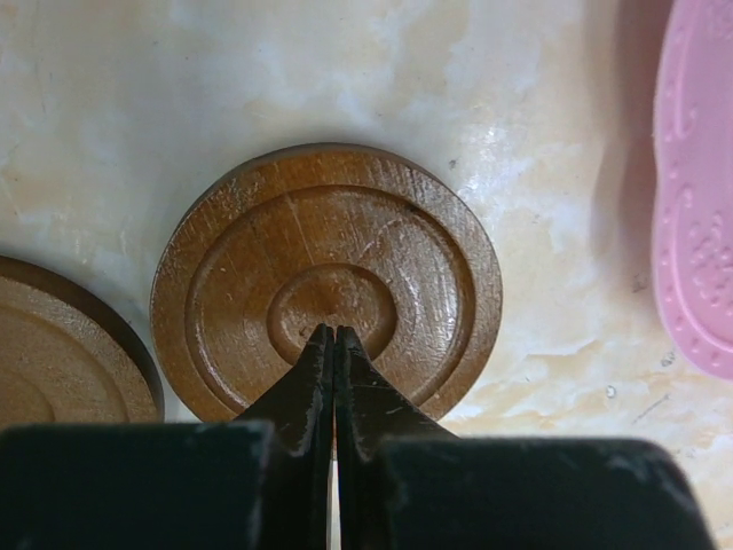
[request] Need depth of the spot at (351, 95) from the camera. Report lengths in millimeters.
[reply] About 136mm
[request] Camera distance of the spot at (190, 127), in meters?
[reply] About 0.133m
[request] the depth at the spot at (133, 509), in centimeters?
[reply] About 3.0cm
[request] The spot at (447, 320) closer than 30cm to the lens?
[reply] Yes
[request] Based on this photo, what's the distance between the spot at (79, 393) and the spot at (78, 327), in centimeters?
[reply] About 2.7cm
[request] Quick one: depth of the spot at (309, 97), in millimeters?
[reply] About 134mm
